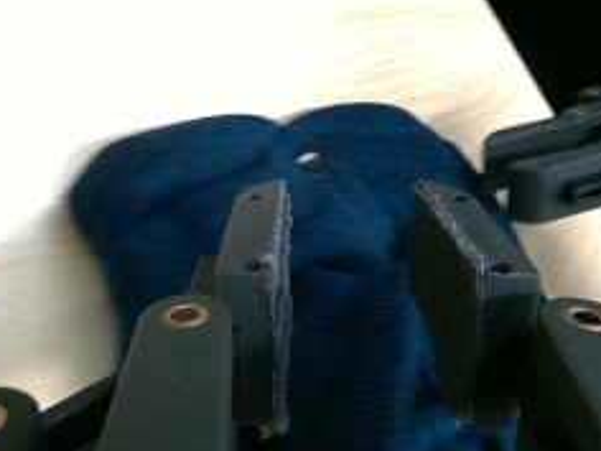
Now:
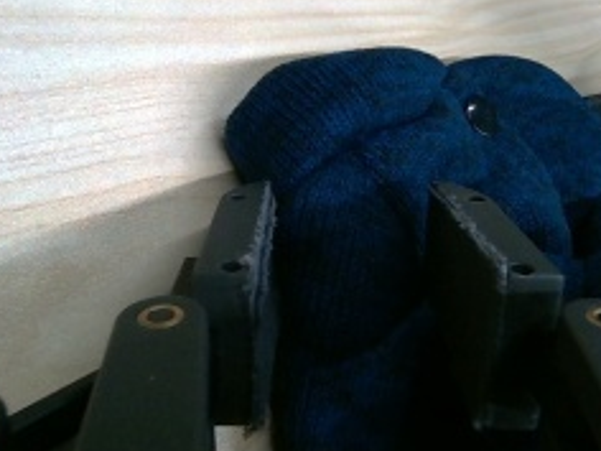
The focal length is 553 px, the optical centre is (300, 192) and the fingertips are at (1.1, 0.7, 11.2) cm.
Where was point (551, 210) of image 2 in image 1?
[367, 237]
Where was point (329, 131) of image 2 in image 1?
[140, 195]
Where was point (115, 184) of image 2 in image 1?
out of view
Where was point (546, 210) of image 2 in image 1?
[360, 237]
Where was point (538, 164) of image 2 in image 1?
[368, 196]
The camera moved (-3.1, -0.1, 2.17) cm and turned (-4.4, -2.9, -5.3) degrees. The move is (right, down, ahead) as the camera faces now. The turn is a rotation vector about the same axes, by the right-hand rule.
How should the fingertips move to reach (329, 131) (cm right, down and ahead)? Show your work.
Match in image 1: (140, 195)
Lens distortion: small
Corrected for the turn = (140, 195) rotated by (4.4, 2.9, 5.3) degrees = (172, 139)
Disparity in x = 172 - 329 = -157 px
Pixels from centre = 172 - 300 = -128 px
Depth = (focal length * move right - pixels from centre * move ahead) / disparity = (553 * (-3.1) - (-128) * 2.17) / (-157) = (-1714.3 - (-277.76)) / (-157) = -1436.54 / (-157) = 9.1 cm
Right of the camera = (x - centre x) * depth / focal length = (329 - 300) * 9.1 / 553 = 0.5 cm
Down from the camera = (y - centre y) * depth / focal length = (131 - 192) * 9.1 / 553 = -1.0 cm
Offset = (right, down, depth) - fingertips = (0.5, -1.0, 9.1) - (1.1, 0.7, 11.2) = (-0.6, -1.7, -2.1) cm
Between the fingers? no
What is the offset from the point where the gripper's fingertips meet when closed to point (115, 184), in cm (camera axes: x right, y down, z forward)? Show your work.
Match in image 1: out of view, so can't triangulate
Depth by eye: about 10.0 cm
Right of the camera = (x - centre x) * depth / focal length = (115 - 300) * 10.0 / 553 = -3.3 cm
Down from the camera = (y - centre y) * depth / focal length = (184 - 192) * 10.0 / 553 = -0.1 cm
Offset = (right, down, depth) - fingertips = (-3.3, -0.1, 10.0) - (1.1, 0.7, 11.2) = (-4.4, -0.8, -1.2) cm
Between the fingers? maybe
